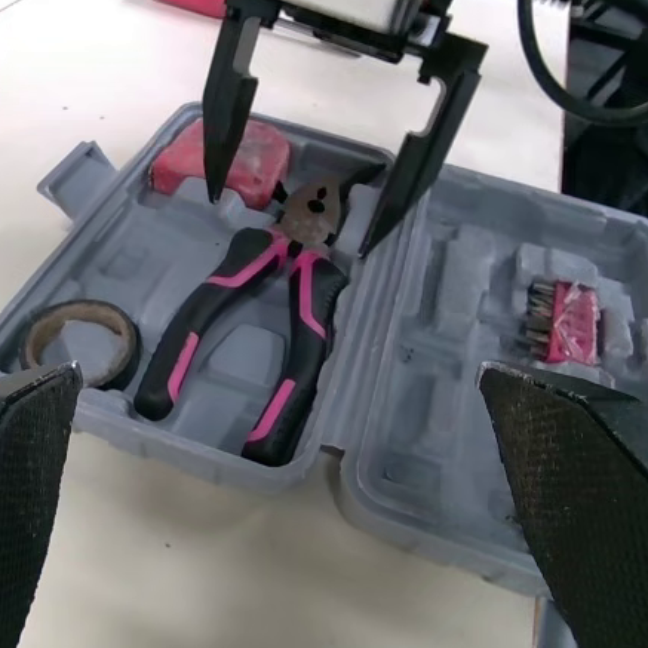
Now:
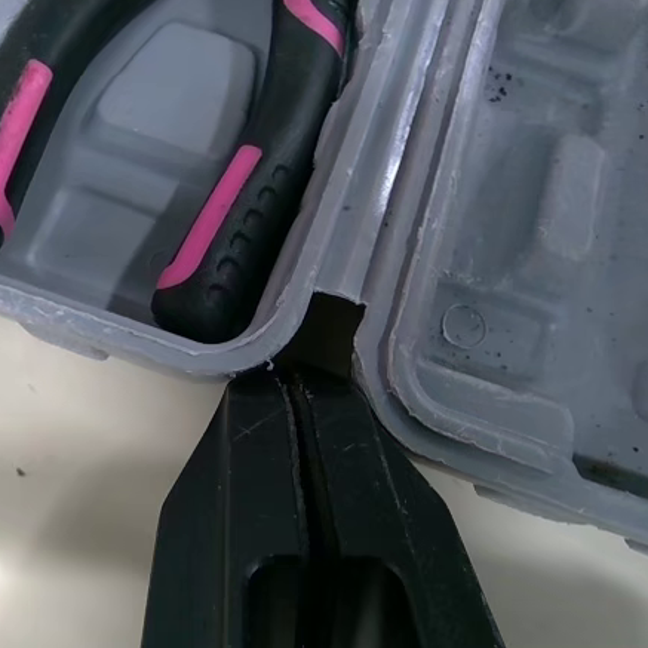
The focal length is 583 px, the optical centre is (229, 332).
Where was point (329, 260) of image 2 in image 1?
[327, 431]
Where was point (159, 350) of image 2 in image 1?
[250, 468]
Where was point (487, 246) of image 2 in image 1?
[405, 431]
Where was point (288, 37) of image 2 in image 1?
[301, 332]
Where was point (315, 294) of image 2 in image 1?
[321, 446]
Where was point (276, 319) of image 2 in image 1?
[304, 455]
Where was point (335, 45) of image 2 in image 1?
[323, 336]
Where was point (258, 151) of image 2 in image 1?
[293, 382]
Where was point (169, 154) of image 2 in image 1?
[244, 384]
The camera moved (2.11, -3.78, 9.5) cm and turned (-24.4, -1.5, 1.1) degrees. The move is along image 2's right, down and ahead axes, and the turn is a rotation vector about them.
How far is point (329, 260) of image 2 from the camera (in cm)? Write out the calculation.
In image 1: (327, 431)
Lens distortion: small
Corrected for the turn = (327, 431) rotated by (24.4, 1.5, -1.1) degrees = (345, 176)
Disparity in y = 176 - 260 = -84 px
Pixels from centre = 176 - 332 = -156 px
Depth = (focal length * move down - pixels from centre * move ahead) / disparity = (583 * (-3.78) - (-156) * 9.5) / (-84) = (-2203.74 - (-1482)) / (-84) = -721.74 / (-84) = 8.6 cm
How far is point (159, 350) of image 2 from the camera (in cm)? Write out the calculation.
In image 1: (250, 468)
Lens distortion: small
Corrected for the turn = (250, 468) rotated by (24.4, 1.5, -1.1) degrees = (266, 215)
Disparity in y = 215 - 350 = -135 px
Pixels from centre = 215 - 332 = -117 px
Depth = (focal length * move down - pixels from centre * move ahead) / disparity = (583 * (-3.78) - (-117) * 9.5) / (-135) = (-2203.74 - (-1111.5)) / (-135) = -1092.24 / (-135) = 8.1 cm
